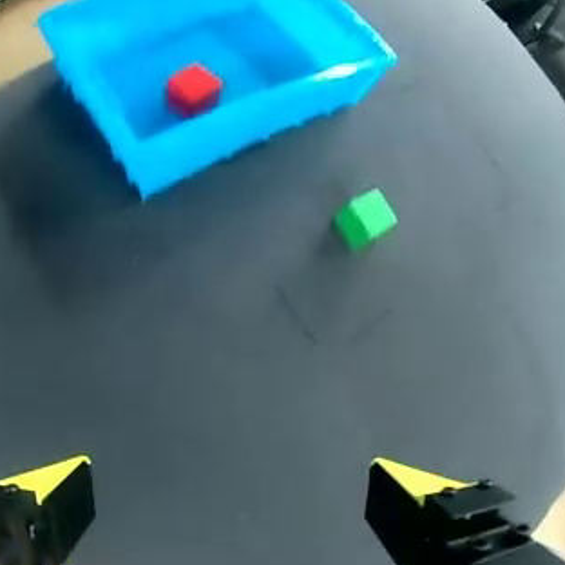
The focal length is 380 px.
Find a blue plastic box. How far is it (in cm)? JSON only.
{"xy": [145, 145], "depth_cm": 18.5}
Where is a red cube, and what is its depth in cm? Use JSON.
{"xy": [192, 87], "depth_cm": 23.3}
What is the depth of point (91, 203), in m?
0.250
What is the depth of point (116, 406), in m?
0.237
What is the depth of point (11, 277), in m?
0.236
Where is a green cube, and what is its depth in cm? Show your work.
Location: (364, 218)
Edge pixels: (349, 199), (376, 239)
Span in pixels = sqrt((376 - 349)^2 + (239 - 199)^2) = 48 px
Real span ≈ 3.3 cm
Distance = focal length * real span / span in pixels = 380 * 3.3 / 48 = 26.1 cm
